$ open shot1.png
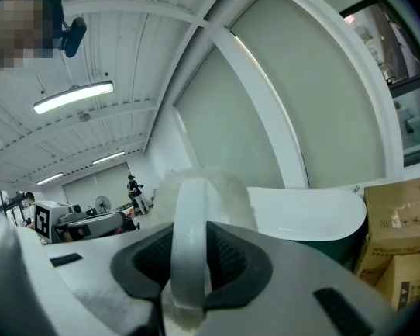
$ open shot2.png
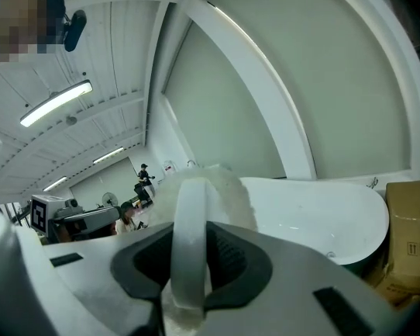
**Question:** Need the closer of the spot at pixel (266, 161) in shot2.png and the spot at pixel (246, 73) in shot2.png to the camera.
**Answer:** The spot at pixel (246, 73) in shot2.png

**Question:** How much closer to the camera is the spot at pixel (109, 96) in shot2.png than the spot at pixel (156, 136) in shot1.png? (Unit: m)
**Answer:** 1.67 meters

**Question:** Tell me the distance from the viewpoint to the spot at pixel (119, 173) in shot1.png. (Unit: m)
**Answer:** Roughly 3.69 meters

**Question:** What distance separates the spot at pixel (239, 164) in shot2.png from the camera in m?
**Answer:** Roughly 1.47 meters

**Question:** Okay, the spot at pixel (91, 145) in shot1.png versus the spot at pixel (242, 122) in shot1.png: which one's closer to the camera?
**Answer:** The spot at pixel (242, 122) in shot1.png

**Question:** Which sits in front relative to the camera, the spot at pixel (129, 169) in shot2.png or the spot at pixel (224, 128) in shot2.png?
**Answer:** The spot at pixel (224, 128) in shot2.png

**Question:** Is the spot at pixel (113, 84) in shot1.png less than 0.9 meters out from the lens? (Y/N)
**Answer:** N

